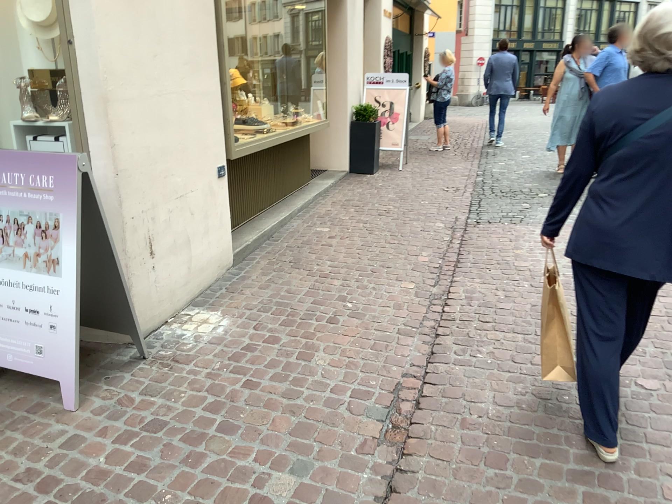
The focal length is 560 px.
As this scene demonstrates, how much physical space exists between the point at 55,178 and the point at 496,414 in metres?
2.14

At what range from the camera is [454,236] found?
4.88m

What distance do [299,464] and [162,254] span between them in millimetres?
1564

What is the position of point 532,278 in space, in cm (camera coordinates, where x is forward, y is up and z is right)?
(385, -18, 140)

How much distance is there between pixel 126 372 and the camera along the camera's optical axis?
274 centimetres

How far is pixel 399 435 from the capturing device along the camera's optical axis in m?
2.30

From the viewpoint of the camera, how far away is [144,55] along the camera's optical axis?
2.88 m

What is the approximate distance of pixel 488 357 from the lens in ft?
9.37

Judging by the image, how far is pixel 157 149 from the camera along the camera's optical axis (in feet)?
10.0

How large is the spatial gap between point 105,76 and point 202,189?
3.61ft

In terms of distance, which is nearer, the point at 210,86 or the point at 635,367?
the point at 635,367

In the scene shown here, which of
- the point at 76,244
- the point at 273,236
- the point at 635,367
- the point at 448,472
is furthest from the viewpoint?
the point at 273,236

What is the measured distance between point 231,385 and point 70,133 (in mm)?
1507

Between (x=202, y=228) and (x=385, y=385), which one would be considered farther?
(x=202, y=228)

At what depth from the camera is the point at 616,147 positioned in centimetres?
186

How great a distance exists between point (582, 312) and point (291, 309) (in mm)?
1837

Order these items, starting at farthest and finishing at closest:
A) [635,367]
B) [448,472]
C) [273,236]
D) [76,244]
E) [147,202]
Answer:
1. [273,236]
2. [147,202]
3. [635,367]
4. [76,244]
5. [448,472]

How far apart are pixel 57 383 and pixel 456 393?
71.3 inches

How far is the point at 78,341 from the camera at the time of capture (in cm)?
285

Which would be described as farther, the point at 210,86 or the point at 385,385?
the point at 210,86

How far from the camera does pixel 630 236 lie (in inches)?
73.0

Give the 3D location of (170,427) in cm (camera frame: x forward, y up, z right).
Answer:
(234, -74, -67)

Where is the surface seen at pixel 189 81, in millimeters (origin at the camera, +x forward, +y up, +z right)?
(3330, 1020, -844)
